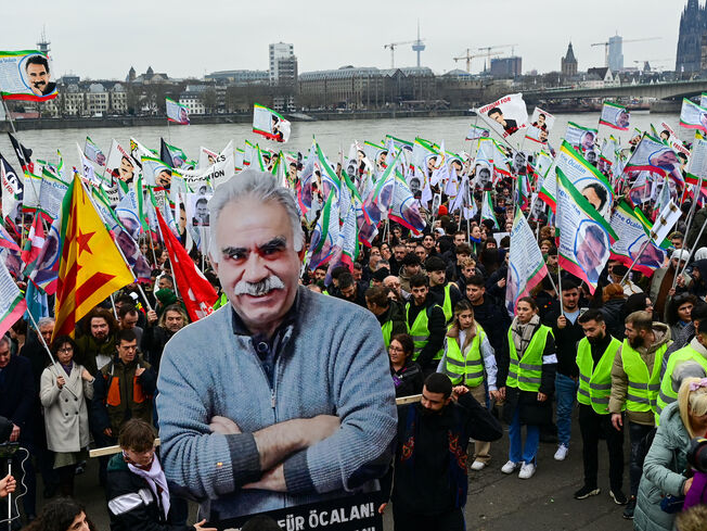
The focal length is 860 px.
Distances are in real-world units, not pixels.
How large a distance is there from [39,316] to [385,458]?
5628 mm

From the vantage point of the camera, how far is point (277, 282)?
3059 mm

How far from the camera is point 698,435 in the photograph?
4.49m

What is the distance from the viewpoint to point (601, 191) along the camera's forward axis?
884cm

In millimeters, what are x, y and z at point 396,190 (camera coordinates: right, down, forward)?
(629, -1104, 12733)

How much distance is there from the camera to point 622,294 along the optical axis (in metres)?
8.10

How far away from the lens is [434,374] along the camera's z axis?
467 cm

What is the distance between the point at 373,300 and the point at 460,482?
98.5 inches

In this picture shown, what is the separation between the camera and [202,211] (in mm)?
10542

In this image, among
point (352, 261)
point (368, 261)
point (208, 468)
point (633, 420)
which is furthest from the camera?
point (368, 261)

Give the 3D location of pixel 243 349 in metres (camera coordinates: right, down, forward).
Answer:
(-0.40, 0.30, 3.09)

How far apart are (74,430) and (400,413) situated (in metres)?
2.96

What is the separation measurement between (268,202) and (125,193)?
436 inches

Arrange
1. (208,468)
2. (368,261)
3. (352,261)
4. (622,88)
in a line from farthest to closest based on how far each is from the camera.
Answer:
1. (622,88)
2. (368,261)
3. (352,261)
4. (208,468)

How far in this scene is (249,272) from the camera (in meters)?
3.04

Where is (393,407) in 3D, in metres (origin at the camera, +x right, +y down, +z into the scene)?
(0.15, 0.53, 3.19)

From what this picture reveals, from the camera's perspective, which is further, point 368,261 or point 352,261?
point 368,261

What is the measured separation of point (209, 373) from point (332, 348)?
0.45 metres

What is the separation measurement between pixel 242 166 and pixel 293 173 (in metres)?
1.72

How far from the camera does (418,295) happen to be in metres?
7.40

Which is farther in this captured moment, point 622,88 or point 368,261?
point 622,88

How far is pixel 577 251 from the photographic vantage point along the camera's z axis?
7.82 meters

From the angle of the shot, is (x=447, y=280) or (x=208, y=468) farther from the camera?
(x=447, y=280)
